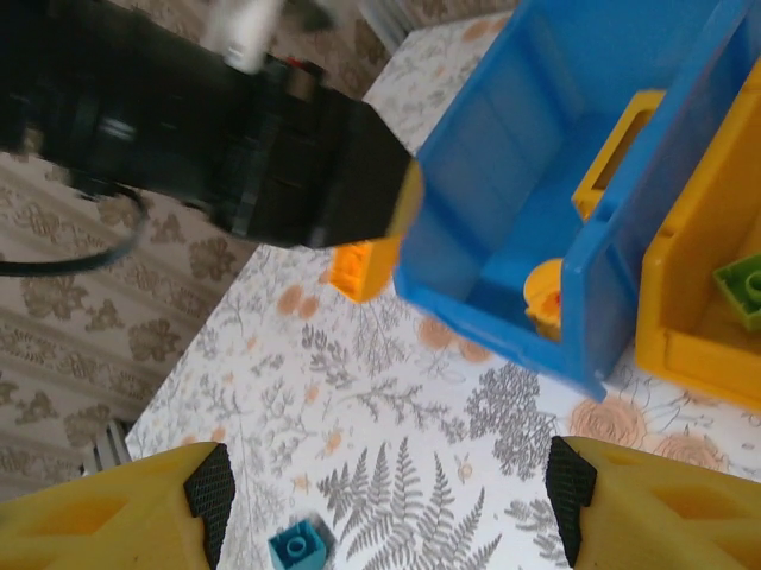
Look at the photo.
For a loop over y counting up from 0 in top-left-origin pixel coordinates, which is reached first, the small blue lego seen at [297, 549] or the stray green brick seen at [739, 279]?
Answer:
the stray green brick
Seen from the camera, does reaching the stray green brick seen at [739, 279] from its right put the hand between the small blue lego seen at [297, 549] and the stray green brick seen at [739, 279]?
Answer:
no
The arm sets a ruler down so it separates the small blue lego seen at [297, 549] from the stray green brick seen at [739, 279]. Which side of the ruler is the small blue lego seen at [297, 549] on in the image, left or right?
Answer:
left
